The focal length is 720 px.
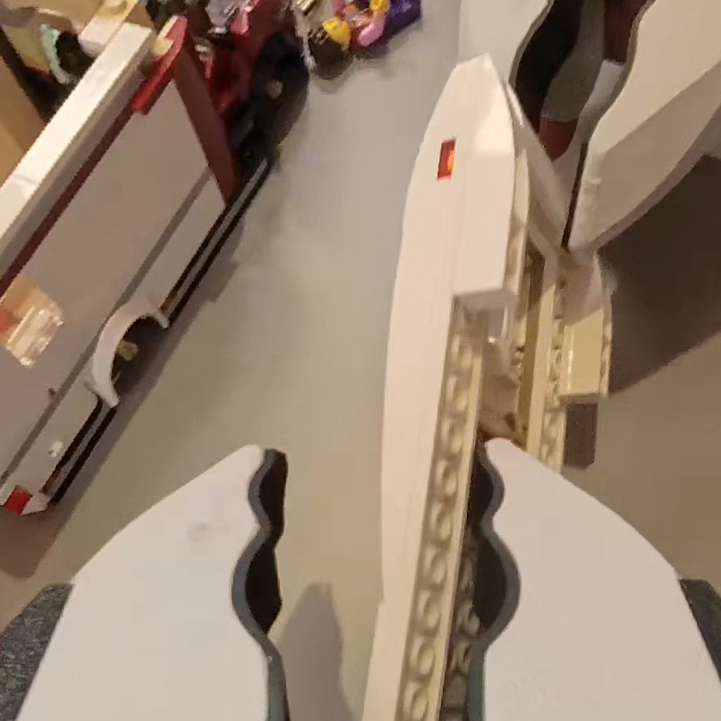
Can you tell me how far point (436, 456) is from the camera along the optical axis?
0.406 feet

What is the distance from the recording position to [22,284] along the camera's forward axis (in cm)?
17.5

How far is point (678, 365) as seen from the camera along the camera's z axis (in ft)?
0.67

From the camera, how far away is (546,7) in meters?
0.17

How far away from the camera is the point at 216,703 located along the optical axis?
0.07m

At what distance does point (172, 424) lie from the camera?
0.21 meters

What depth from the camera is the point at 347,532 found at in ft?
0.63

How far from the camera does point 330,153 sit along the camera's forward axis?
10.25 inches

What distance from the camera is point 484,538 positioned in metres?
0.10
